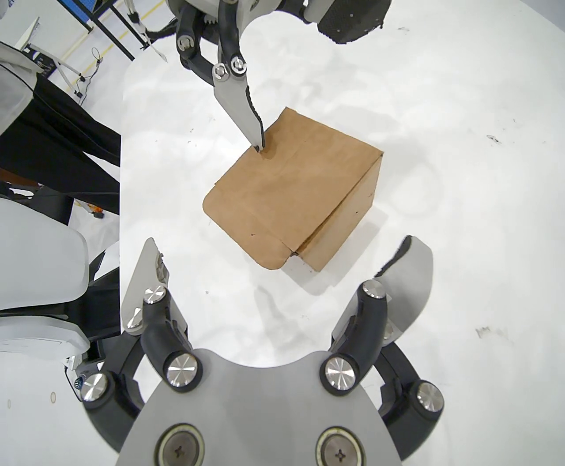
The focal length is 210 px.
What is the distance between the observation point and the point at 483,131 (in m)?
0.17

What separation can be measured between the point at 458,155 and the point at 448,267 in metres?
0.10

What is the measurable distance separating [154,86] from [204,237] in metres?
0.36

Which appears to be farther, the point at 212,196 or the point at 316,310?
the point at 316,310

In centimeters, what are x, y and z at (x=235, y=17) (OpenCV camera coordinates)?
(-1.6, -11.7, 10.9)

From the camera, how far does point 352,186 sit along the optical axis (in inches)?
4.73

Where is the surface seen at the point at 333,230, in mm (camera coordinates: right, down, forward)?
(44, 0, 139)

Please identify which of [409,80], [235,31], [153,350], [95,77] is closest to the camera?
[153,350]

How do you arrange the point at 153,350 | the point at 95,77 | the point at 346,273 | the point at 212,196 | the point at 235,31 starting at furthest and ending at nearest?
1. the point at 95,77
2. the point at 346,273
3. the point at 212,196
4. the point at 235,31
5. the point at 153,350

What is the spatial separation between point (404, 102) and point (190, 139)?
0.924 ft

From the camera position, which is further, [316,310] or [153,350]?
[316,310]

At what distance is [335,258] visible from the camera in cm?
19.2

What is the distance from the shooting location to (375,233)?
18.4 cm

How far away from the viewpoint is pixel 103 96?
2.09 meters

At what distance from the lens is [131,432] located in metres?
0.05

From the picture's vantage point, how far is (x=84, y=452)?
1074 millimetres

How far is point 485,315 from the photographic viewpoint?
138mm

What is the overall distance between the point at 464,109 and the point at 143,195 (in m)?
0.41

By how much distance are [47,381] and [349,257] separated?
216.1cm

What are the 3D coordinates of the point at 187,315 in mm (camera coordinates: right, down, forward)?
(-87, 95, 237)

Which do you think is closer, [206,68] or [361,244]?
[206,68]

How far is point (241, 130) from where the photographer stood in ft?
0.44

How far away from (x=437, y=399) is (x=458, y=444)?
5.37 inches
